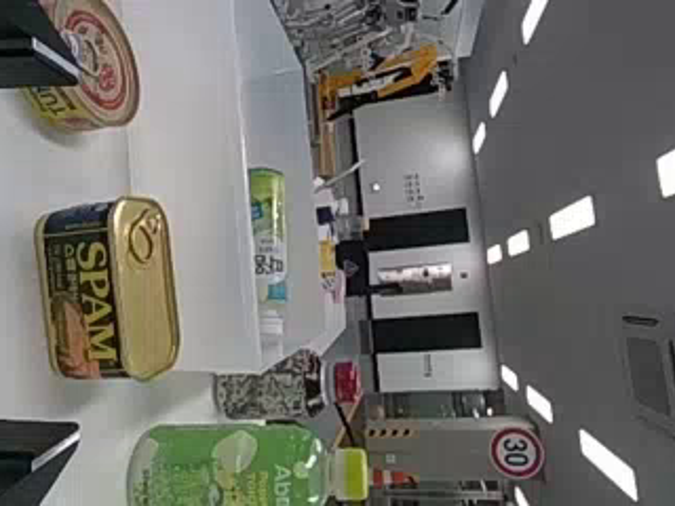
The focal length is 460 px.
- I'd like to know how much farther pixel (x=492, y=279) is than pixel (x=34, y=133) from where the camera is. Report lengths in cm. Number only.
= 881.4
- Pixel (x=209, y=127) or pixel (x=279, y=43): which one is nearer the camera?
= pixel (x=209, y=127)
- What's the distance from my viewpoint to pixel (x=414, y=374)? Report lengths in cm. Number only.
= 999.5
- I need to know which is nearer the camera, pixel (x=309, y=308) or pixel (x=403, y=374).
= pixel (x=309, y=308)
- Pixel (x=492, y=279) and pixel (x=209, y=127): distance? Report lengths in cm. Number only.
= 927.2
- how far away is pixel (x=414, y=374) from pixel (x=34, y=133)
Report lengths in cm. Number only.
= 1027.0
